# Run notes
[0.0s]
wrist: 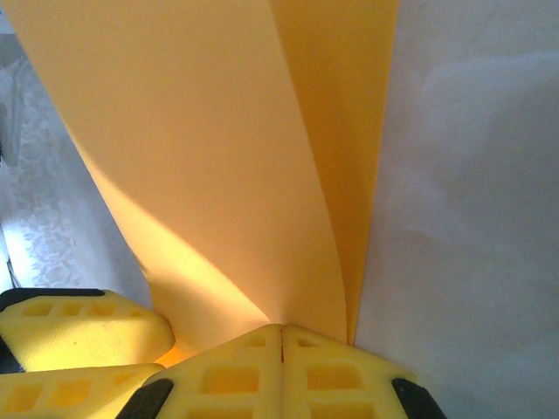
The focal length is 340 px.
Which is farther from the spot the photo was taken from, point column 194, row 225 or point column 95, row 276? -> point column 95, row 276
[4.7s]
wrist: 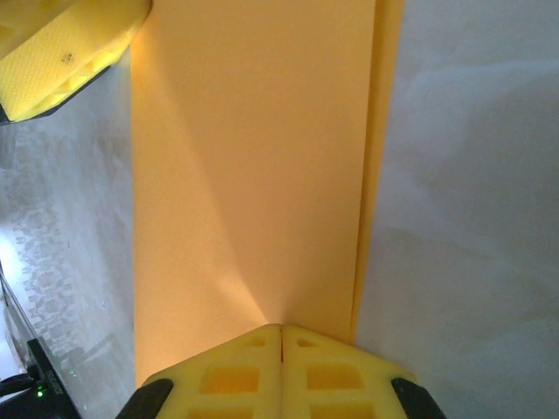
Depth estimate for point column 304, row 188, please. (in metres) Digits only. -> 0.079
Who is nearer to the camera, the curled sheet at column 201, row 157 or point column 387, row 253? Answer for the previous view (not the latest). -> point column 387, row 253
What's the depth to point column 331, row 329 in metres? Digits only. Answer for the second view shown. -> 0.082
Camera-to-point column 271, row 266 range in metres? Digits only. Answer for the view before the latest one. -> 0.087
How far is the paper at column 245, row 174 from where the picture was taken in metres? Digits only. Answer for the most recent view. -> 0.092
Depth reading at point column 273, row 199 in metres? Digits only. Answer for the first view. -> 0.079
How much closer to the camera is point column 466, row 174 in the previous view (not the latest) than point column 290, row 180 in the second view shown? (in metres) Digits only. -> 0.029
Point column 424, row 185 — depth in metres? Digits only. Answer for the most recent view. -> 0.060
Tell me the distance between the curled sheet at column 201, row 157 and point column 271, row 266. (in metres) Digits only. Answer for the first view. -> 0.034
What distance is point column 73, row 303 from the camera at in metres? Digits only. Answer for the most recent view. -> 0.261
